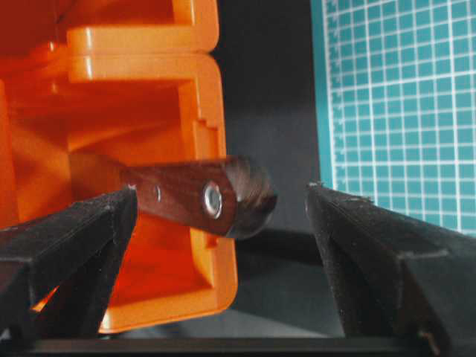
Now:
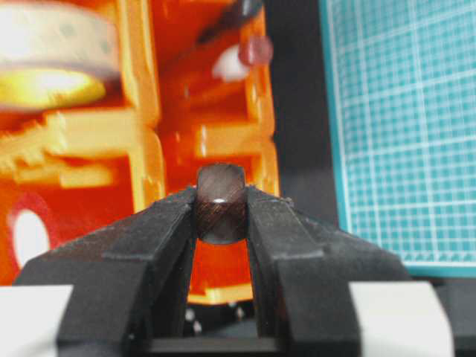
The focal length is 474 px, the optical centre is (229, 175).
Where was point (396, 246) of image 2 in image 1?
hidden
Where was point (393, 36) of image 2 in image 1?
out of view
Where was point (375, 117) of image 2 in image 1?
[379, 32]
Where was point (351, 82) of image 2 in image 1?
out of view
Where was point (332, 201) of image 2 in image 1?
[312, 153]
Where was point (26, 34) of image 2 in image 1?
out of view
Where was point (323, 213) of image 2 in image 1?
[299, 168]
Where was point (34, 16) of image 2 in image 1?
out of view
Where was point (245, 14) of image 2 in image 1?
out of view
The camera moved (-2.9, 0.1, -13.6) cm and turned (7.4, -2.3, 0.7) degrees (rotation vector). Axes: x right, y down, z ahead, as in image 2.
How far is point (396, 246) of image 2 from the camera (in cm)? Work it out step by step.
Same point in image 1: hidden, so can't triangulate
Depth ~ 42.9 cm
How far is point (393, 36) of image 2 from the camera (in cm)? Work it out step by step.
Same point in image 1: out of view, so can't triangulate
Depth ~ 42.7 cm
